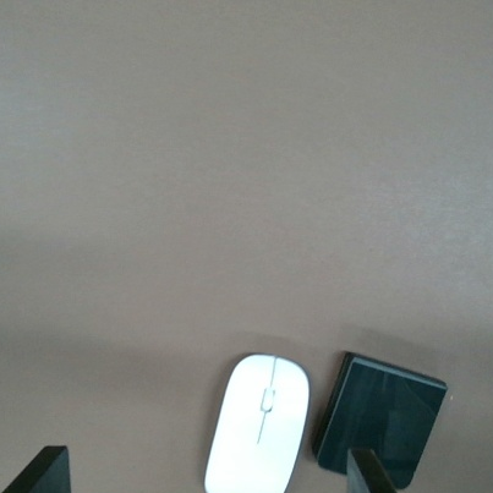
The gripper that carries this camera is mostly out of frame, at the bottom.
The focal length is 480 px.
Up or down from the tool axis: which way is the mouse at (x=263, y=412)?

Down

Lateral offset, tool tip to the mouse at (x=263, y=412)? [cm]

Right by 2.6 cm

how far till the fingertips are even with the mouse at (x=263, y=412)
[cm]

14.6 cm

